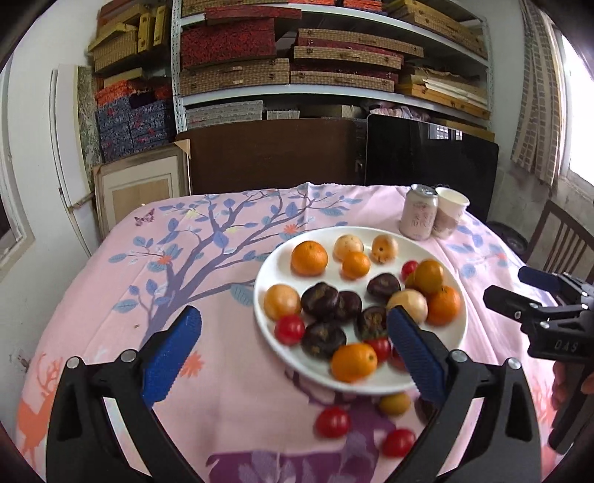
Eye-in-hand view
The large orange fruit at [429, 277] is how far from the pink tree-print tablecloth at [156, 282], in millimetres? Straight-line distance, the pink tree-print tablecloth at [156, 282] to the large orange fruit at [429, 277]: 360mm.
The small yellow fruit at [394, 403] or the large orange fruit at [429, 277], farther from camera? Between the small yellow fruit at [394, 403] and the large orange fruit at [429, 277], the more distant from the lens is the large orange fruit.
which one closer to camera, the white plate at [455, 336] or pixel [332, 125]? From the camera's viewpoint, the closer of the white plate at [455, 336] and pixel [332, 125] is the white plate at [455, 336].
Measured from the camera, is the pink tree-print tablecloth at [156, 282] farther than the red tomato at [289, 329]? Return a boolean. True
